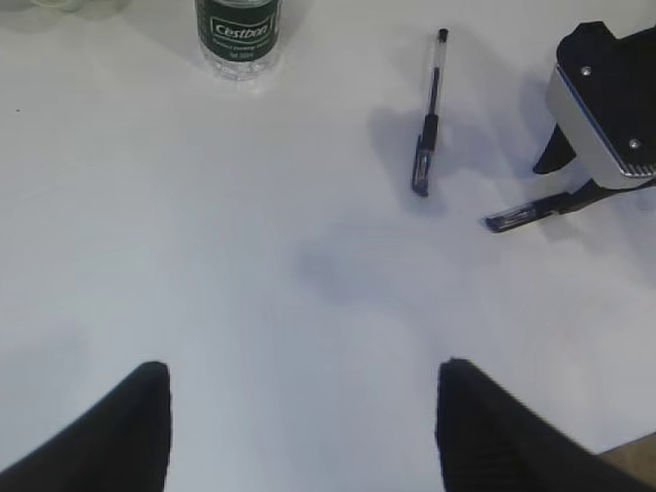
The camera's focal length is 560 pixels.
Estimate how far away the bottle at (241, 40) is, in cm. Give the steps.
True size ≈ 5.4 cm
Edges: (201, 40), (277, 40)
Apparent size = 277 - 201 = 76 px
Distance from the camera = focal length × true size / apparent size = 560 × 5.4 / 76 = 39.8 cm
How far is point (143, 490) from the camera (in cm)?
10.2
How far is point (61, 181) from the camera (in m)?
0.388
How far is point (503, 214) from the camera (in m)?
0.408
